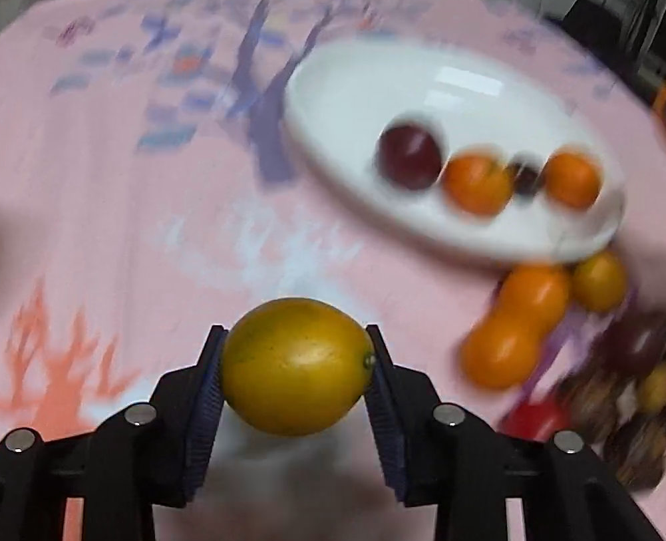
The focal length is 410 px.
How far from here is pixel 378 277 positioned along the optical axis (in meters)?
0.207

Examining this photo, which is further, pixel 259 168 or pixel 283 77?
pixel 283 77

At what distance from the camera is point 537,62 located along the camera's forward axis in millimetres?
462

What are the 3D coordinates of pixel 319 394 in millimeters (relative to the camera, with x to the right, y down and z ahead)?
(-3, 31, 100)

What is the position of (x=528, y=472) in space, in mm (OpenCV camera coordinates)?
(41, 42, 70)

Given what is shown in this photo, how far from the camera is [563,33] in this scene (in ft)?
3.288

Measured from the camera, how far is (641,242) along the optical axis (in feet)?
0.863

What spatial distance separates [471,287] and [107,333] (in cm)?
18.2

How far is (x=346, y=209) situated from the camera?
0.231 meters

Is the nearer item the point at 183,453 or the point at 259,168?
the point at 183,453

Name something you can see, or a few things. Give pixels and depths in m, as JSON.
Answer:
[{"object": "dark red fruit", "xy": [408, 154], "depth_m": 0.217}, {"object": "yellow-orange citrus fruit", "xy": [295, 364], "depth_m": 0.100}, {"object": "pink tablecloth", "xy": [85, 213], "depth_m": 0.199}]

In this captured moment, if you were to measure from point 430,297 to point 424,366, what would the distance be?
3.9 cm

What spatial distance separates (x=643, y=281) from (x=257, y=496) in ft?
0.926

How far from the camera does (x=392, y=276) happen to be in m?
0.209

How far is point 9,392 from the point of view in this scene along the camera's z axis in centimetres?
13.3

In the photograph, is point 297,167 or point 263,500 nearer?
point 263,500

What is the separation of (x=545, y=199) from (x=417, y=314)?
0.142 metres

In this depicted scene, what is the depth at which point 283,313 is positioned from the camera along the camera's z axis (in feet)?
0.357
